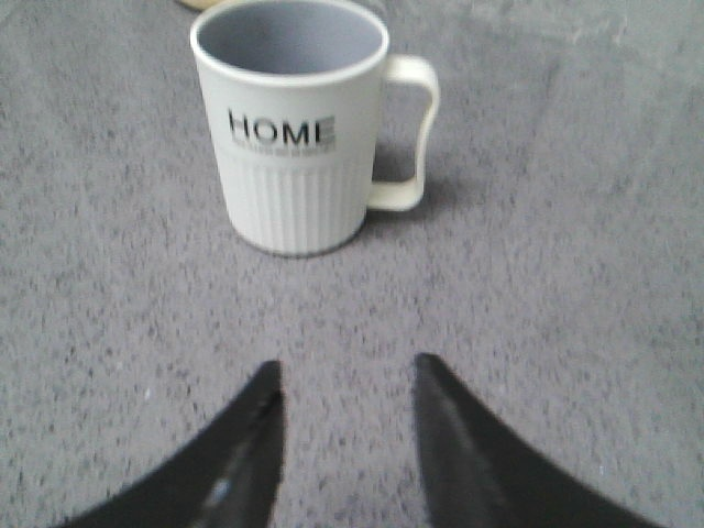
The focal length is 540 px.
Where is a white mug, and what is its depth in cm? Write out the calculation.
Location: (301, 182)
Edge pixels: (213, 140), (439, 91)
Size in pixels = sqrt((439 - 213)^2 + (140 - 91)^2) = 231 px
Physical size: about 10.3 cm
Depth = focal length * physical size / size in pixels = 540 * 10.3 / 231 = 24.1 cm
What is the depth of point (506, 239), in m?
0.291
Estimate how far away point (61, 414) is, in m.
0.212
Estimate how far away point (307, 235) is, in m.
0.266
